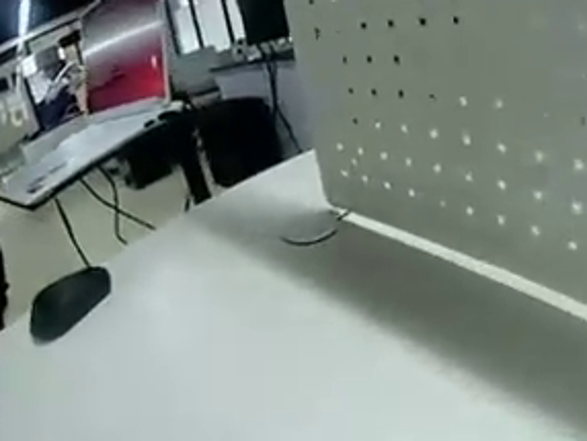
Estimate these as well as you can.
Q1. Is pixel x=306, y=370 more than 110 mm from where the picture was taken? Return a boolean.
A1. true

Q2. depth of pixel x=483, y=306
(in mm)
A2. ~265 mm

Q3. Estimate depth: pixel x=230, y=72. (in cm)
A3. ~278.1 cm

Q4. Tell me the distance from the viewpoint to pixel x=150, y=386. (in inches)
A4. ~10.8 in

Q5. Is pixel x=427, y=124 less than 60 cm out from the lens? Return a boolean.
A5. true

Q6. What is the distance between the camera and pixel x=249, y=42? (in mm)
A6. ~2683 mm

